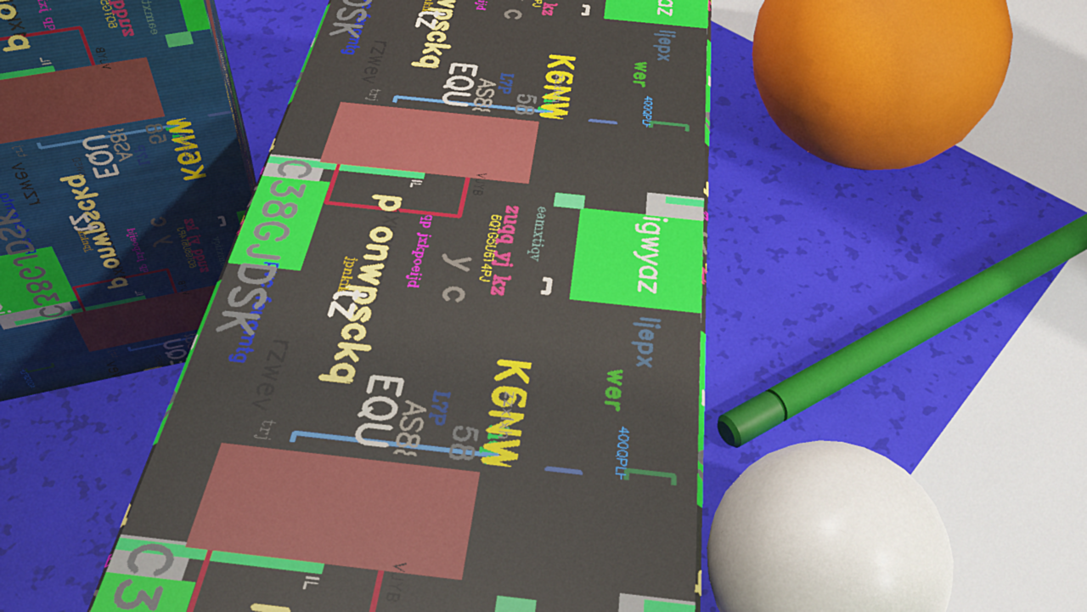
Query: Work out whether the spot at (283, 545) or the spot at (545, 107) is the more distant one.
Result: The spot at (545, 107).
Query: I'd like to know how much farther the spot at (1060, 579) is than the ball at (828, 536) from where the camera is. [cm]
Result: Approx. 4.2cm.
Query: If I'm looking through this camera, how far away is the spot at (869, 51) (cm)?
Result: Approx. 24.9cm.
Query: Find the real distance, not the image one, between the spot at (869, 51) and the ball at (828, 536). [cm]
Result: Approx. 12.4cm.
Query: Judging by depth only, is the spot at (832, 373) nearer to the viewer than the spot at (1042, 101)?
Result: Yep.
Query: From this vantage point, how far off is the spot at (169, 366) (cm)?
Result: Approx. 24.3cm.
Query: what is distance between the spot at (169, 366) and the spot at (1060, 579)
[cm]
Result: Approx. 19.5cm.
